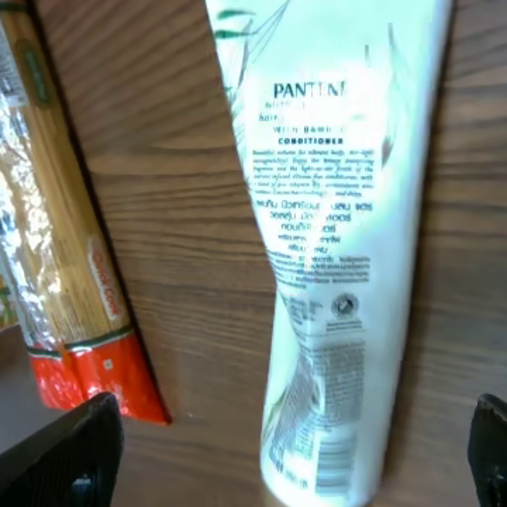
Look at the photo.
On screen, relative to the small barcode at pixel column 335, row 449, is the white plastic packet up or down?
Answer: up
Hey, are your fingertips off to the left of the small barcode?
Answer: yep
Give the horizontal direction the white plastic packet has to move in to be centred in the image.
Answer: left
